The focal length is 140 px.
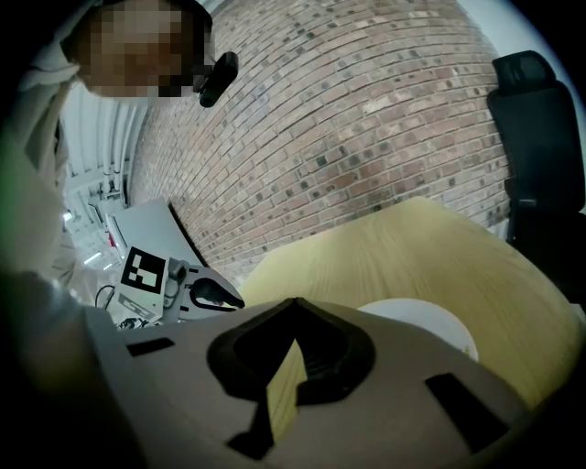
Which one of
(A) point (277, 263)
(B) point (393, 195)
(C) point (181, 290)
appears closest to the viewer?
(C) point (181, 290)

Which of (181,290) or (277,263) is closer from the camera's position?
(181,290)

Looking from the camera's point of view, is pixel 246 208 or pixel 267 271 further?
pixel 246 208

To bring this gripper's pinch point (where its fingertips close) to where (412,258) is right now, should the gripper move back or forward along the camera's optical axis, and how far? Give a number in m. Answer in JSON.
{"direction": "forward", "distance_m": 0.074}

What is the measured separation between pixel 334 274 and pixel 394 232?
0.545 feet

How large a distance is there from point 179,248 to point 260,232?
0.881 m

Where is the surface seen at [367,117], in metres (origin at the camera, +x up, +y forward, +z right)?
(0.455, 0.431, 0.297)

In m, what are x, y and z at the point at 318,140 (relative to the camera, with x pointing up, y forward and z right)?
(0.388, 0.538, 0.103)

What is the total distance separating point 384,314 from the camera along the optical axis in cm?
12.7

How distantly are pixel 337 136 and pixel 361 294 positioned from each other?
1.943 feet

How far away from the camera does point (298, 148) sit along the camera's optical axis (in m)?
0.580

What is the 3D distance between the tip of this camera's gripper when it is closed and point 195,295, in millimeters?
203

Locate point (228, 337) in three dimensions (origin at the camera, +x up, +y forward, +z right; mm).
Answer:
(-47, 48, -29)

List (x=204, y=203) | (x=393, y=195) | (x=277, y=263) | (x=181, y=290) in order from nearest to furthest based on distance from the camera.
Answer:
(x=181, y=290)
(x=277, y=263)
(x=393, y=195)
(x=204, y=203)

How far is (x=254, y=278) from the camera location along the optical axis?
1.390 ft

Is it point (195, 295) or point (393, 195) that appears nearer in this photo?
point (195, 295)

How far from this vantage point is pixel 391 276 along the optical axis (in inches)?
7.02

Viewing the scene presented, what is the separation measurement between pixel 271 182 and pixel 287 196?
0.362 feet

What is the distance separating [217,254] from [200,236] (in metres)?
0.226

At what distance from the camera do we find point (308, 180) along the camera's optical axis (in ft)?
2.070

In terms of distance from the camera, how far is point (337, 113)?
461 millimetres

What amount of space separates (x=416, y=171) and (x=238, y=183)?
90.4 centimetres

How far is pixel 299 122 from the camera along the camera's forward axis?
0.524 m

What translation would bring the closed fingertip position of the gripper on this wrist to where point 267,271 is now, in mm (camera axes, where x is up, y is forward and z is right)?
(-83, 322, -79)

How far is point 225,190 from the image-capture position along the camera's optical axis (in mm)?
812

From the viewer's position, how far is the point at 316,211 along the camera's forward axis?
0.681m

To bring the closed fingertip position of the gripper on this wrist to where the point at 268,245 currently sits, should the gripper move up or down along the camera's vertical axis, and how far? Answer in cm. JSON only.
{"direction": "down", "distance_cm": 4.8}
